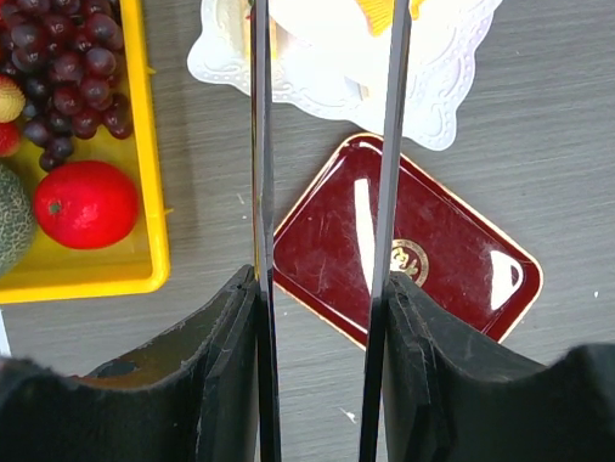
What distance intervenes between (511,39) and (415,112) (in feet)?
0.39

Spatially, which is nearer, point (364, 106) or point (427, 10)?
point (427, 10)

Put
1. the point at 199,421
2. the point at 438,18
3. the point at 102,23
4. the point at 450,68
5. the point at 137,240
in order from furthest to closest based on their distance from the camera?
the point at 137,240, the point at 450,68, the point at 102,23, the point at 438,18, the point at 199,421

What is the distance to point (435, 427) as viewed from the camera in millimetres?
70

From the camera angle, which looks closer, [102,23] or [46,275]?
[102,23]

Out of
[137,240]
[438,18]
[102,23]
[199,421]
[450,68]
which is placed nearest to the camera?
[199,421]

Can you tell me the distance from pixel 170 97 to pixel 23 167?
0.14 metres

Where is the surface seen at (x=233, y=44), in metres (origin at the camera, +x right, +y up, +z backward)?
(-0.064, 0.164, -0.419)

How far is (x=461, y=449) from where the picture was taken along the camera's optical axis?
6.0cm

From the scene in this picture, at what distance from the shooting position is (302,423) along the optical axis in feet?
1.61

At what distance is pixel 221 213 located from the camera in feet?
1.51

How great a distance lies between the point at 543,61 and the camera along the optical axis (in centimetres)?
43.5

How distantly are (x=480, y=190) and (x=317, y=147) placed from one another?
163 millimetres

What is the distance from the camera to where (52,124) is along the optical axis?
1.342ft

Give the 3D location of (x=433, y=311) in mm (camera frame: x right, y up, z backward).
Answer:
(27, -17, -100)

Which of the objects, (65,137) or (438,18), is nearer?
(438,18)

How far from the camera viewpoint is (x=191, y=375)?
0.225ft

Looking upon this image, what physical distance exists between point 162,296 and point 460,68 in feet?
1.15

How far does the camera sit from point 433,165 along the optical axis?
451mm

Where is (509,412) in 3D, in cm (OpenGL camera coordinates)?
(2.0, -1.8, -4.6)

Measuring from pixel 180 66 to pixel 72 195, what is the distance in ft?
0.49

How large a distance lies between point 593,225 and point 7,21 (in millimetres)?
535

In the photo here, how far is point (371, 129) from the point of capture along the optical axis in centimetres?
42.5
